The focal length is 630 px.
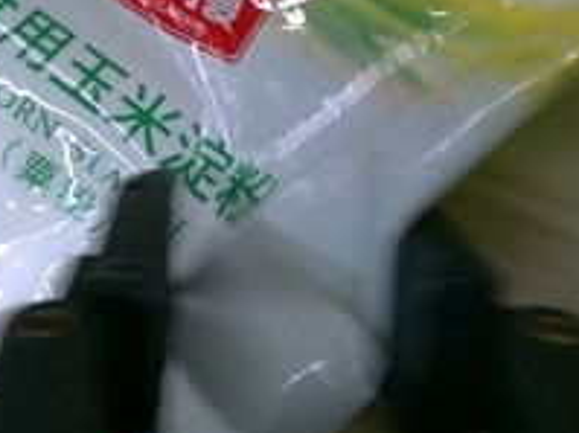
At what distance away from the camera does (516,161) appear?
109mm

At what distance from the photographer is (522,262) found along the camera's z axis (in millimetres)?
122

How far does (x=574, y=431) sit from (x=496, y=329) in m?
0.02

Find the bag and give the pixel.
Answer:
[167, 45]

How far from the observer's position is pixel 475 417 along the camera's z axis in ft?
0.26

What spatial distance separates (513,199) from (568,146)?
0.01 meters

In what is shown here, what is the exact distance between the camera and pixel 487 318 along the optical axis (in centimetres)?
7.7

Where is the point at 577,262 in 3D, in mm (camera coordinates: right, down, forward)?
(49, 8, 119)

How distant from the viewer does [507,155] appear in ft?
0.35

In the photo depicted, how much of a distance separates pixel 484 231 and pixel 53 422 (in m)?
0.09

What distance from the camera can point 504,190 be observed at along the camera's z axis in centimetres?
11.3

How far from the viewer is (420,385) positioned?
0.261ft

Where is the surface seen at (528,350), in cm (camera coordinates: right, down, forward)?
(2.4, 1.4, 7.0)

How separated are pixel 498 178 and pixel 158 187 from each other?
54 mm

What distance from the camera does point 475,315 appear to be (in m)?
0.08
